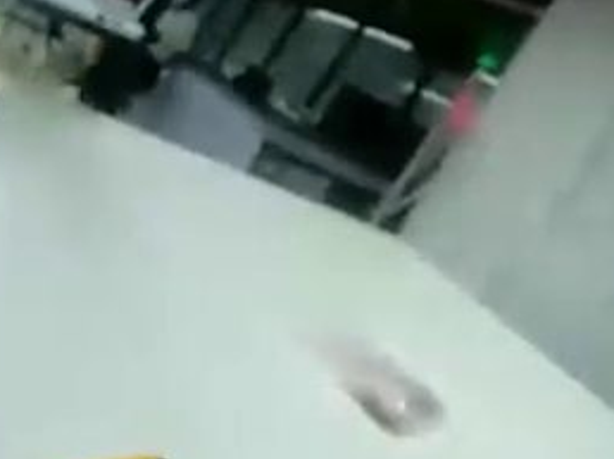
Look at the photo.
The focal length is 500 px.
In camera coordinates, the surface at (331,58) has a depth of 429 centimeters.
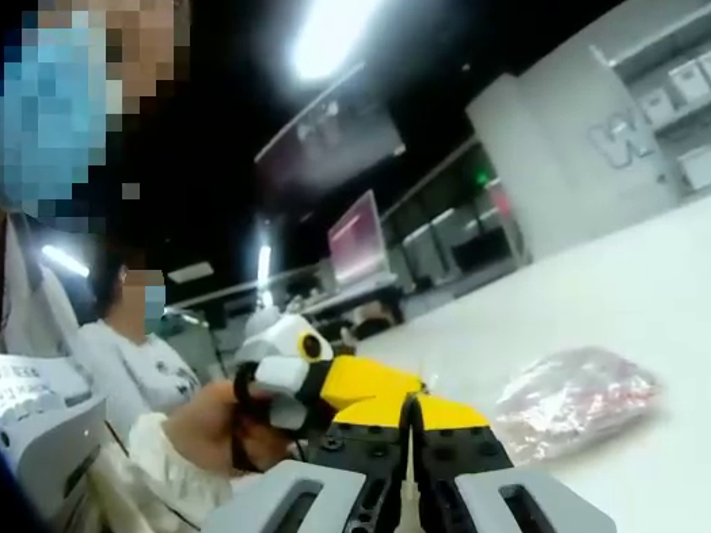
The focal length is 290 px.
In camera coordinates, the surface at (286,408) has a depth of 16 centimeters.
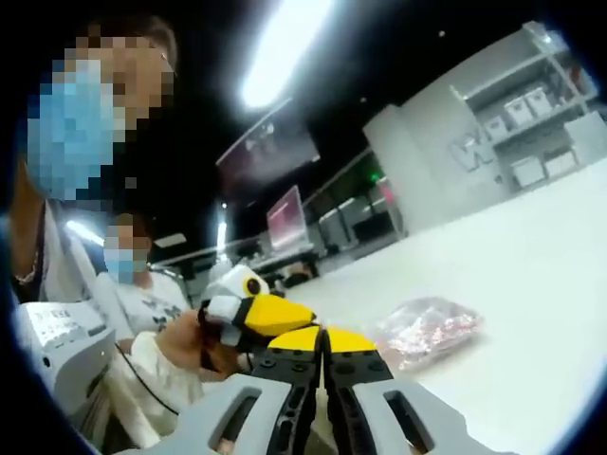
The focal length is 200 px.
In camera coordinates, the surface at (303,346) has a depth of 9 centimeters.
